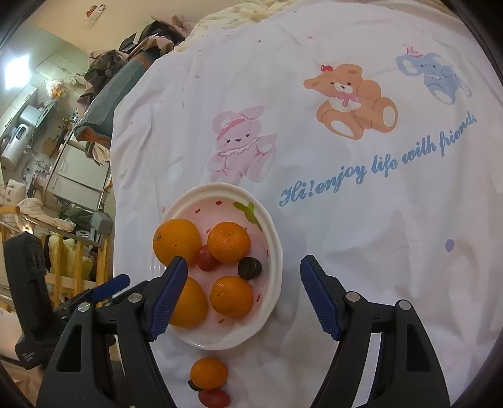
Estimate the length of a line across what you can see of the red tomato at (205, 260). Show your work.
True size ≈ 2.6 cm
Edge pixels: (199, 251), (213, 270)
Size in the image = √((213 − 199)² + (270 − 251)²) = 24 px
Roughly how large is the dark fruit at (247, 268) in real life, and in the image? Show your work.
True size ≈ 2.5 cm
Edge pixels: (237, 268), (262, 268)
Size in the image = 262 − 237 = 25 px
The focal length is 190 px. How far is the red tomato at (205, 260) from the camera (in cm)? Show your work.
Depth = focal length × true size / size in the image = 190 × 2.6 / 24 = 20.6 cm
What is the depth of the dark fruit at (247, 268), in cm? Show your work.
Depth = focal length × true size / size in the image = 190 × 2.5 / 25 = 19.0 cm
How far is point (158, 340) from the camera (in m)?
0.219
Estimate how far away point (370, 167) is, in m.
0.154
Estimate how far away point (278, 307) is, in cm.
16.4
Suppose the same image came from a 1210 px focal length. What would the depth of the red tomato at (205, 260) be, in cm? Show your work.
Depth = focal length × true size / size in the image = 1210 × 2.6 / 24 = 131.1 cm
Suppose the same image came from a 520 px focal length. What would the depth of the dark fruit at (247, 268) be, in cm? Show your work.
Depth = focal length × true size / size in the image = 520 × 2.5 / 25 = 52.0 cm
